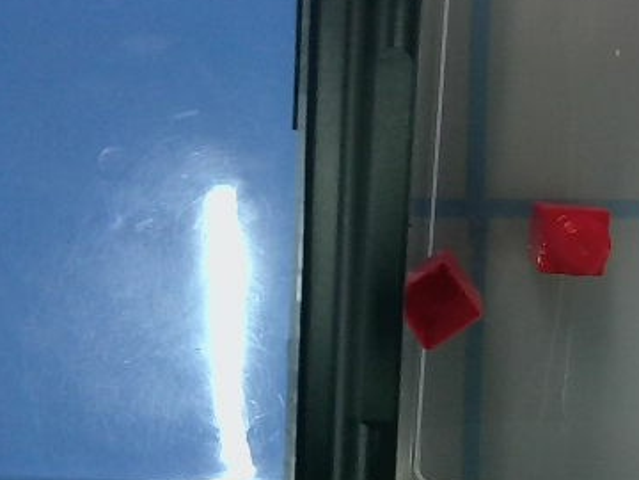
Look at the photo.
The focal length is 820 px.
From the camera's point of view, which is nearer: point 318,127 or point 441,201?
point 318,127
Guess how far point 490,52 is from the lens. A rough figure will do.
around 16 inches
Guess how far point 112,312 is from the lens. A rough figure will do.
around 17 inches
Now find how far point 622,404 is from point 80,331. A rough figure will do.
around 11 inches
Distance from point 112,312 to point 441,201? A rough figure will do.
around 7 inches
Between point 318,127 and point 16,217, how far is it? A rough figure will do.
around 10 inches
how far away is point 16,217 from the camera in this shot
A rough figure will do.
around 17 inches
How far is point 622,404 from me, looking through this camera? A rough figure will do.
around 16 inches
